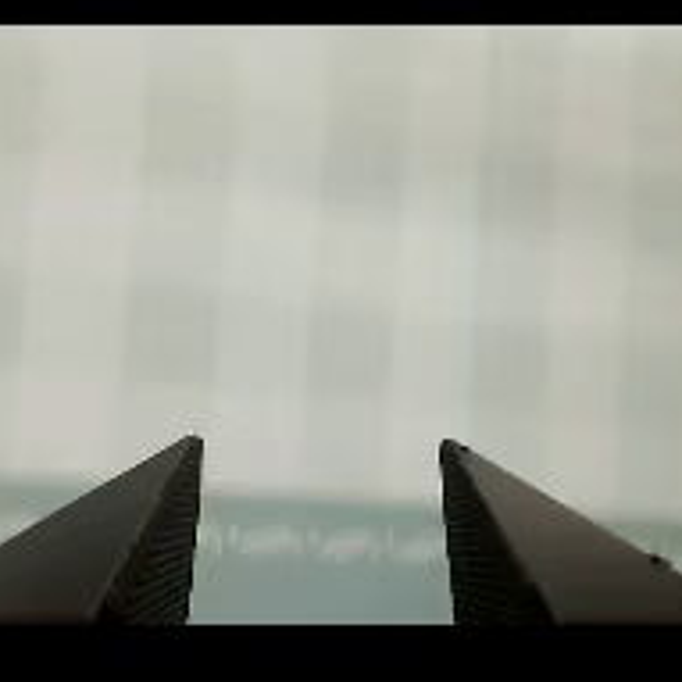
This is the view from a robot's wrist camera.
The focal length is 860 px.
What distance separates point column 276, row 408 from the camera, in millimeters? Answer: 364 millimeters
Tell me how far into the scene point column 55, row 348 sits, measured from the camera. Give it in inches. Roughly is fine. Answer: 13 inches
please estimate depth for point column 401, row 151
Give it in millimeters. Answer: 389 millimeters
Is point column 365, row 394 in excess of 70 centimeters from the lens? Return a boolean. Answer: false
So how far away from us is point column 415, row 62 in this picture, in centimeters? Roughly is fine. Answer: 39 centimeters
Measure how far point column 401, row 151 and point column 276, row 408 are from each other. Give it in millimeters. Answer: 129 millimeters
